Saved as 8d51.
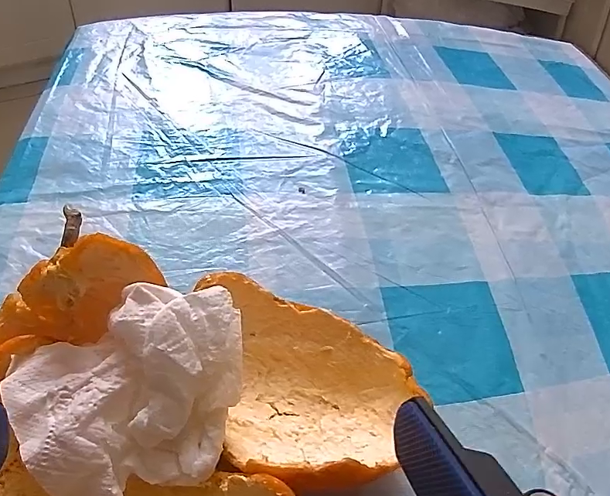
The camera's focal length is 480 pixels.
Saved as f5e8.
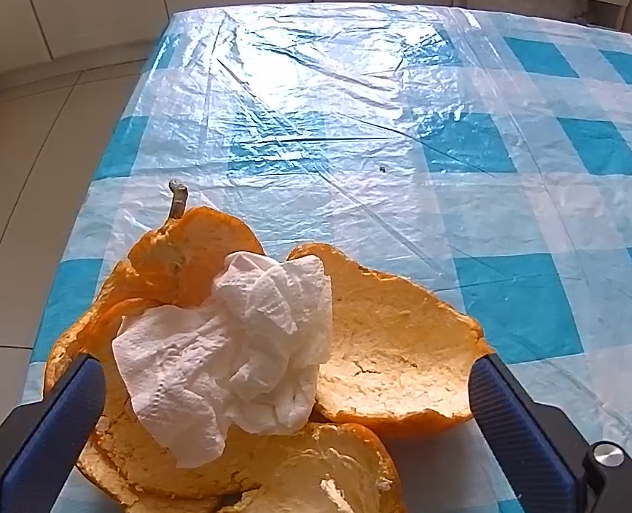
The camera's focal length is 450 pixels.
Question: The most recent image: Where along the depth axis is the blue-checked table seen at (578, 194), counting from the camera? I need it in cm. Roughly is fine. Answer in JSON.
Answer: {"answer_cm": 23}

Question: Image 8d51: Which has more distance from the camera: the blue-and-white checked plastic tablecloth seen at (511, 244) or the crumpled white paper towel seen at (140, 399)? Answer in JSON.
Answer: {"answer": "blue-and-white checked plastic tablecloth"}

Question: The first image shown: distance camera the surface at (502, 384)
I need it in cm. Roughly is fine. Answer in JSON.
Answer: {"answer_cm": 18}

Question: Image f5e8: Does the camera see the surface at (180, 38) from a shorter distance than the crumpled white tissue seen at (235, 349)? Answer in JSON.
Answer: {"answer": false}

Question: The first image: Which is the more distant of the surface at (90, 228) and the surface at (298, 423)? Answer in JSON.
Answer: {"answer": "surface at (90, 228)"}

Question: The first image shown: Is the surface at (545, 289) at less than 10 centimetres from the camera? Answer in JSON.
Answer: {"answer": false}

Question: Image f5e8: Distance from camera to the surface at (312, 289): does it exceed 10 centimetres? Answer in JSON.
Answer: {"answer": true}

